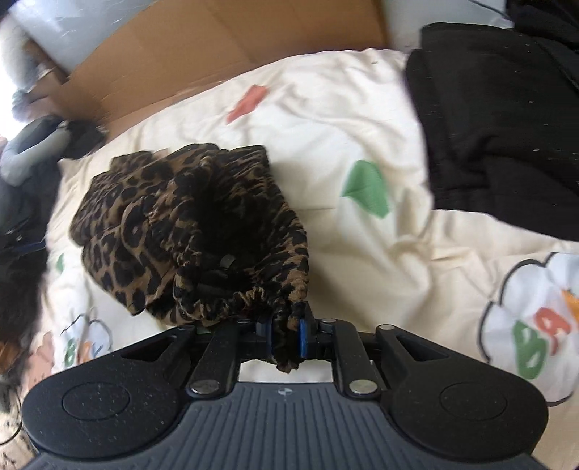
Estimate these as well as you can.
The point at (113, 80) appears at a camera distance of 50cm.
Between the point at (455, 192) and the point at (73, 166), the object deeper in the scene is the point at (73, 166).
When the point at (475, 405) and the point at (82, 293) are compared by camera distance, the farther is the point at (82, 293).
